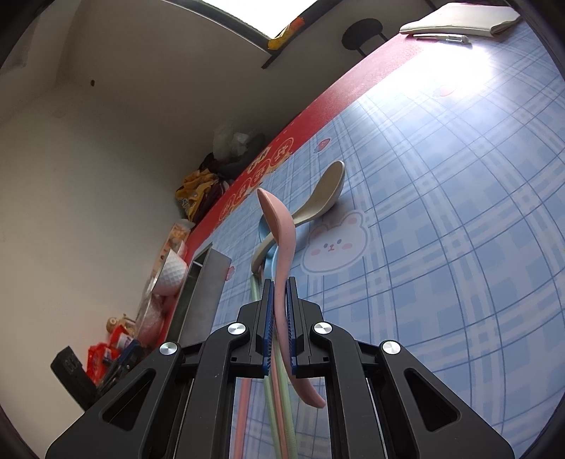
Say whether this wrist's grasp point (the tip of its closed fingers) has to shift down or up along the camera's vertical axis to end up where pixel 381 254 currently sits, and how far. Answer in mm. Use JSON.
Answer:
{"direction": "up", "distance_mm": 25}

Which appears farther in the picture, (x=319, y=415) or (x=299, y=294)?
(x=299, y=294)

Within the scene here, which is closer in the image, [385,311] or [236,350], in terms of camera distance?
[236,350]

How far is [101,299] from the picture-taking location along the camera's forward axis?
650 mm

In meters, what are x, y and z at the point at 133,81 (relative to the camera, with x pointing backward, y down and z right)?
(-0.945, -1.031, -0.978)

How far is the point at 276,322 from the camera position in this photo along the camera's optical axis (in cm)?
10.0

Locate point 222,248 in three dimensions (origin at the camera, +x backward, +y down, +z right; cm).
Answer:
(-40.2, 2.5, -10.6)

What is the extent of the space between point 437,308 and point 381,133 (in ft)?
0.558

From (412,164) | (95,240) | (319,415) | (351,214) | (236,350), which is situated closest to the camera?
(236,350)

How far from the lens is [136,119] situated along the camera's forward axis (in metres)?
1.145

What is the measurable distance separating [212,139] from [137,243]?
80.5 centimetres

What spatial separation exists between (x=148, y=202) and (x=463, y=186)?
1.225 metres

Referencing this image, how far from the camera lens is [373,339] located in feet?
0.323

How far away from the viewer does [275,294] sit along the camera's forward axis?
0.359ft

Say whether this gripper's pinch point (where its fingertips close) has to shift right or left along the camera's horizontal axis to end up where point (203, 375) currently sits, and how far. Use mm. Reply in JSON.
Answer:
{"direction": "left", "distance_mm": 24}

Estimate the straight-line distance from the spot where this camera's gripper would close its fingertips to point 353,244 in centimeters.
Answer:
6.3

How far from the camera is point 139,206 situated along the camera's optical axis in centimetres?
96.5

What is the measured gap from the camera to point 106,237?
0.774 m

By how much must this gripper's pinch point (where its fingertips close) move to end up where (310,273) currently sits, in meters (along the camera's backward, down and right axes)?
(-0.040, -0.006, 0.024)

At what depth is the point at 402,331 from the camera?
3.46 inches

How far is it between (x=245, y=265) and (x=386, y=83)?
0.315 metres

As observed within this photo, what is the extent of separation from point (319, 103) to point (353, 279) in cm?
40.7

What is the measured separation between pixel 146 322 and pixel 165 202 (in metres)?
0.773

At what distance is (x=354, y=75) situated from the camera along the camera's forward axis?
1.080 ft

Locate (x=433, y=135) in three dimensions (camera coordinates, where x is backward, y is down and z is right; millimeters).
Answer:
(-124, -77, 119)

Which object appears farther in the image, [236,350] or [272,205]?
[272,205]

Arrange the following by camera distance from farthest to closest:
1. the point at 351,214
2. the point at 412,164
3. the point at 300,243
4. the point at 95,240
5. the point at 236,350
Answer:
1. the point at 95,240
2. the point at 300,243
3. the point at 351,214
4. the point at 412,164
5. the point at 236,350
